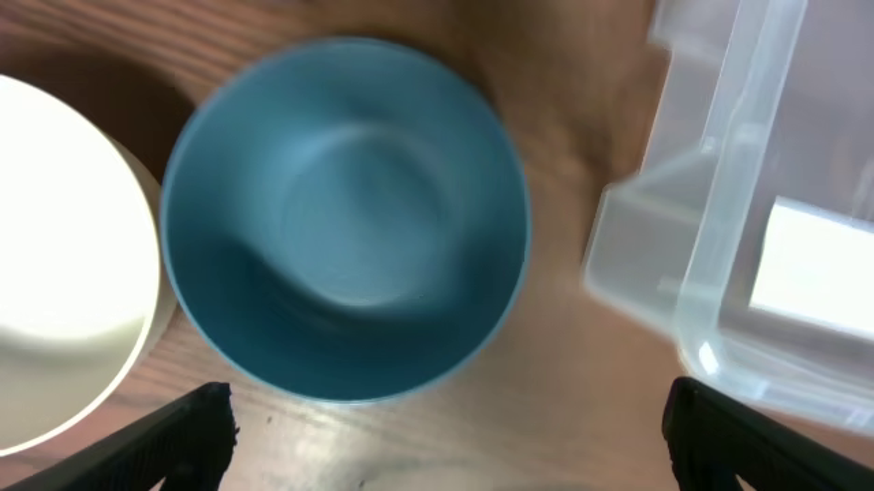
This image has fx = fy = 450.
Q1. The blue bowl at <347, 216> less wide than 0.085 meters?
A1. no

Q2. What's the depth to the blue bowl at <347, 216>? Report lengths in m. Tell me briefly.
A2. The camera sees the blue bowl at <347, 216> at a depth of 0.268 meters.

